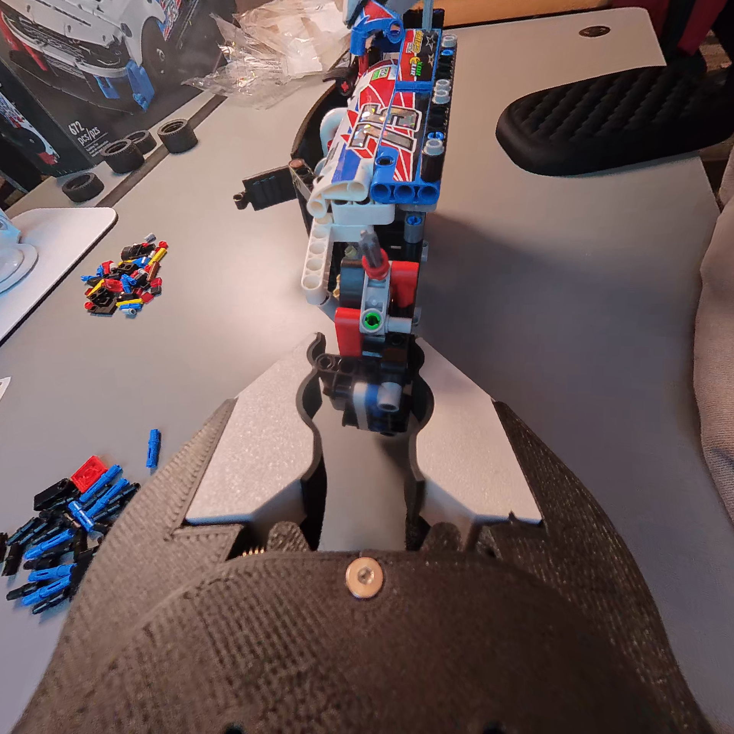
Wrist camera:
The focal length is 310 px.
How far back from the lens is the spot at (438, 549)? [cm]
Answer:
Around 5.7 centimetres.
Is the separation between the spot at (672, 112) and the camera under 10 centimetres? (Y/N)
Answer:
N.
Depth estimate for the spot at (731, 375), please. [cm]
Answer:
Around 15.3 centimetres.
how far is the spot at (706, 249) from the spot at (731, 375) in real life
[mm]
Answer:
Around 110 millimetres.
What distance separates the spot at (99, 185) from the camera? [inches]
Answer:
Around 15.3 inches.
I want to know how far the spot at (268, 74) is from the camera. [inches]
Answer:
Around 17.7 inches.
